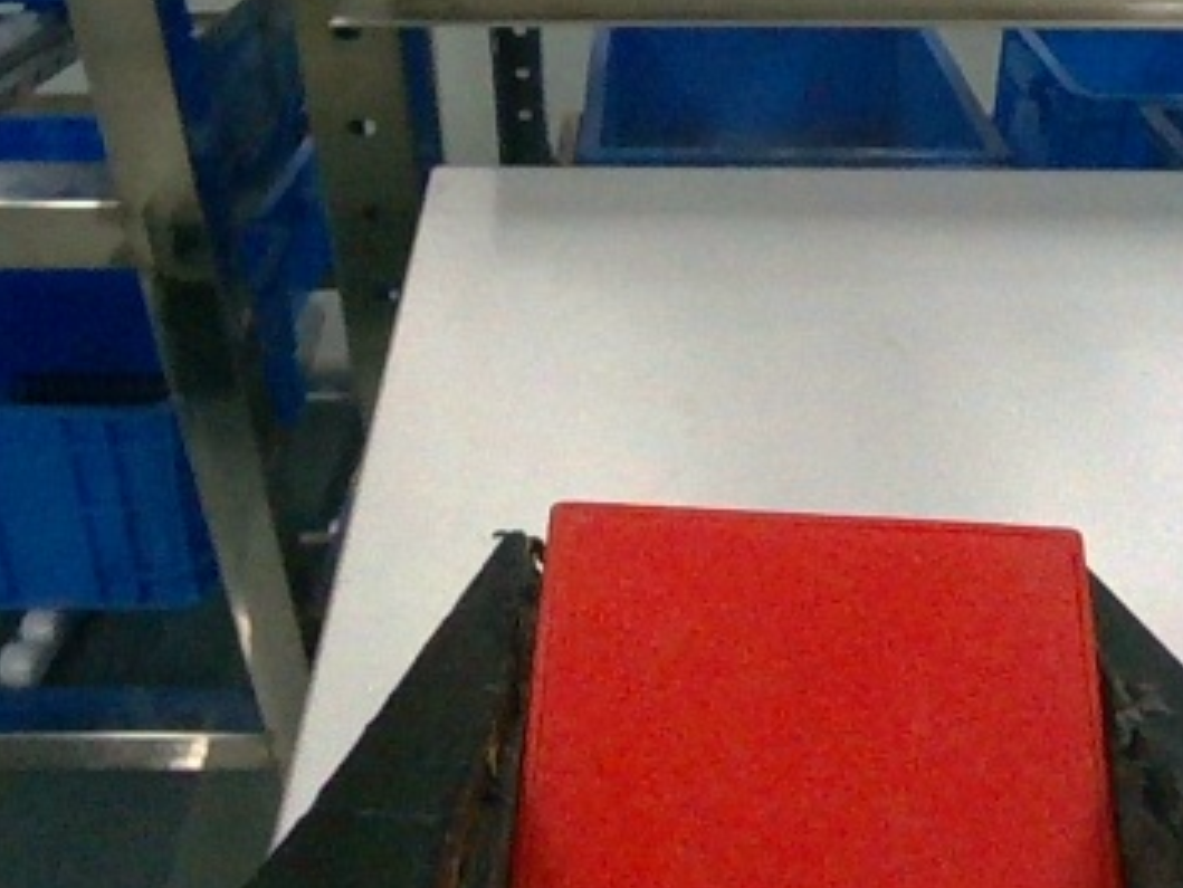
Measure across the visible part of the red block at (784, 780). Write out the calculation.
Real size: about 3.4 cm
Opposite edges: (524, 780), (1107, 780)
Size in the image = 1107 - 524 = 583 px
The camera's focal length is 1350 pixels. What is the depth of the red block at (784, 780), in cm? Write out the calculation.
Distance = focal length * real size / size in the image = 1350 * 3.4 / 583 = 7.9 cm
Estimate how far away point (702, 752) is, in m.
0.078
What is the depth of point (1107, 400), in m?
0.430
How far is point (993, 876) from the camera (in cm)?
7.5
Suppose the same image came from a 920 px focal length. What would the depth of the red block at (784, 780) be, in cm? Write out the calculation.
Distance = focal length * real size / size in the image = 920 * 3.4 / 583 = 5.4 cm
